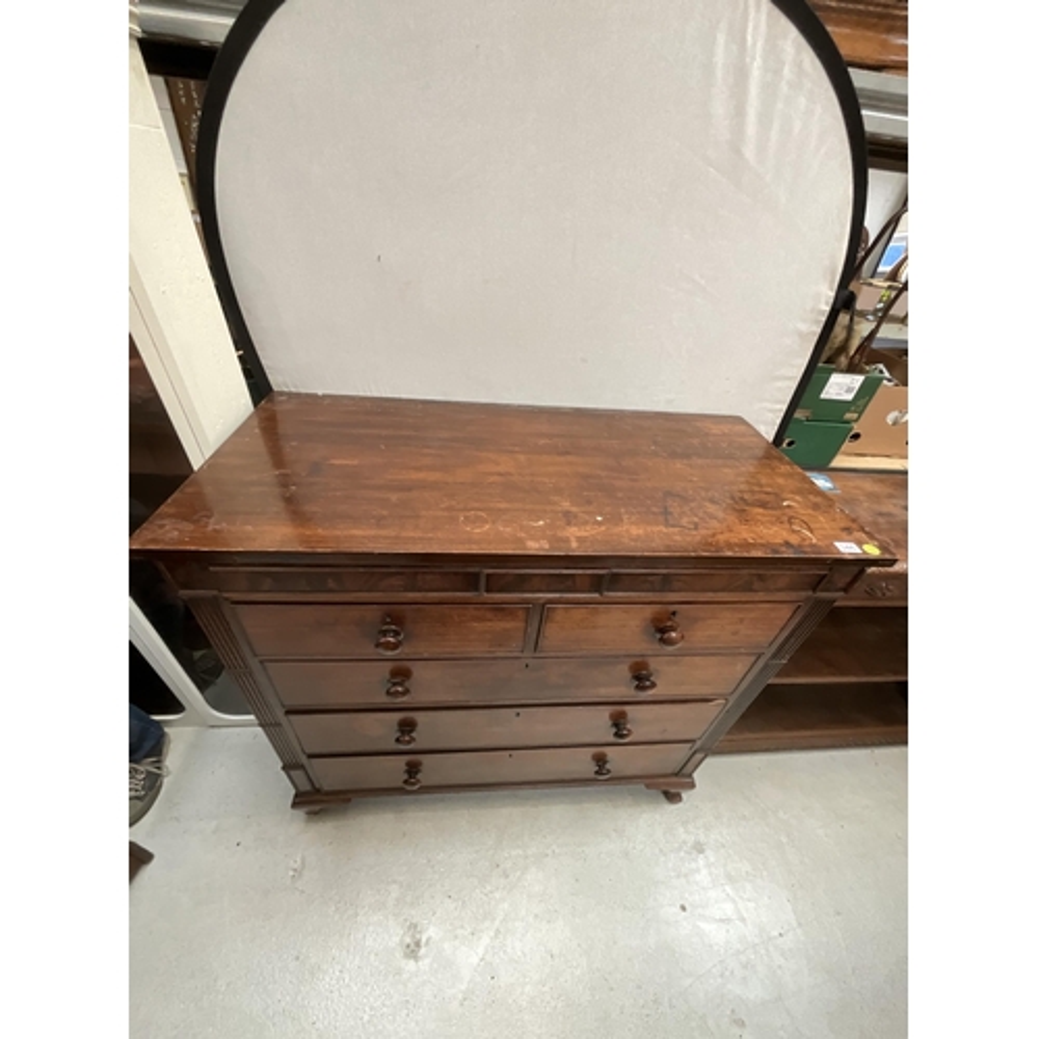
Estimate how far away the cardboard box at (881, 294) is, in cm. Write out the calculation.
Opposite edges: (856, 300), (907, 300)
Physical size ≈ 12.3 cm
Apparent size = 907 − 856 = 51 px
Focal length ≈ 430 px
Depth = focal length × physical size ÷ apparent size = 430 × 12.3 ÷ 51 = 103.7 cm
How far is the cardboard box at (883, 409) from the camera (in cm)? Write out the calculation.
Opposite edges: (880, 348), (874, 457)
Physical size ≈ 30.6 cm
Apparent size = √((880 − 874)² + (457 − 348)²) = 109 px
Depth = focal length × physical size ÷ apparent size = 430 × 30.6 ÷ 109 = 120.7 cm
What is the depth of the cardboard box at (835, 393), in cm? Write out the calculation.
Opposite edges: (795, 416), (884, 375)
Physical size ≈ 25.2 cm
Apparent size = √((884 − 795)² + (416 − 375)²) = 98 px
Depth = focal length × physical size ÷ apparent size = 430 × 25.2 ÷ 98 = 110.6 cm
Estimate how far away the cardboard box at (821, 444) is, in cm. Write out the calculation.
Opposite edges: (781, 444), (845, 444)
Physical size ≈ 17.2 cm
Apparent size = 845 − 781 = 64 px
Depth = focal length × physical size ÷ apparent size = 430 × 17.2 ÷ 64 = 115.6 cm
